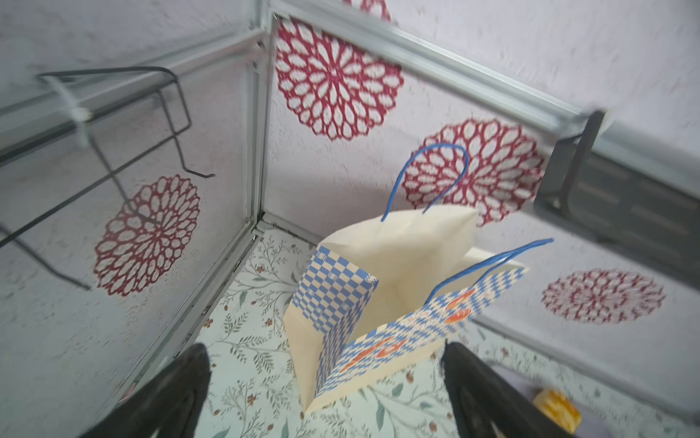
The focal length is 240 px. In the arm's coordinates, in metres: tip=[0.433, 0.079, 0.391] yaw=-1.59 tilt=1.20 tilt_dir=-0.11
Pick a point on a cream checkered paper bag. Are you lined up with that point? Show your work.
Cream checkered paper bag: pixel (392, 327)
Spot straight below the gripper: (270, 426)
Gap right in the picture ≈ 0.107 m
Gap up in the picture ≈ 0.066 m
Picture right, in the arm's axes = (cos(yaw), sin(yaw)) = (cos(-1.59), sin(-1.59)) = (-0.019, -1.000)
Picture up, in the arm's axes = (-sin(yaw), cos(yaw)) = (1.000, -0.019)
Move = gap right × picture right + gap up × picture up = 0.107 × (-0.019, -1.000) + 0.066 × (1.000, -0.019) = (0.064, -0.108) m
Goal = tip + move = (0.433, 0.079) + (0.064, -0.108) = (0.497, -0.029) m
Length of the move = √(0.064² + (-0.108)²) = 0.126 m
Lined up (within 0.02 m)? 0.126 ≥ 0.02, so no
